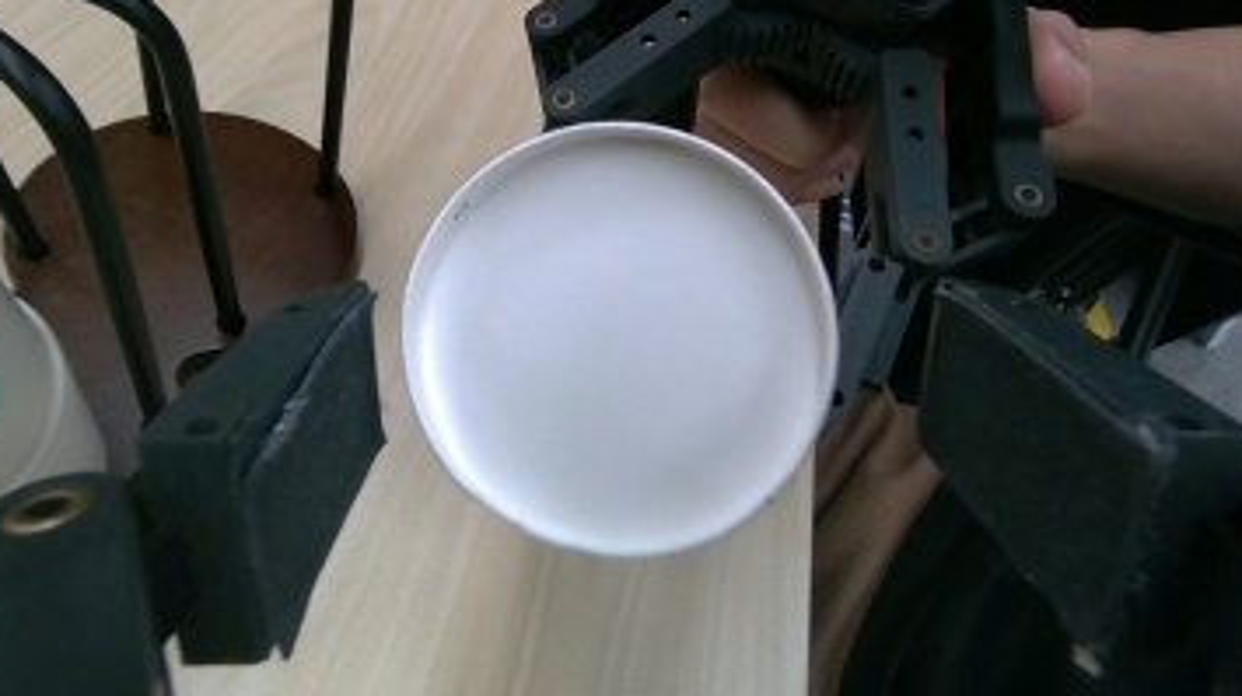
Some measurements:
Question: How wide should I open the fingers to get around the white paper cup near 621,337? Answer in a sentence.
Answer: The white paper cup near 621,337 is approximately 0.052 m in width.

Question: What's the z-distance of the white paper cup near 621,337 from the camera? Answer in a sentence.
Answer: The picture puts the white paper cup near 621,337 at a depth of 0.092 m.

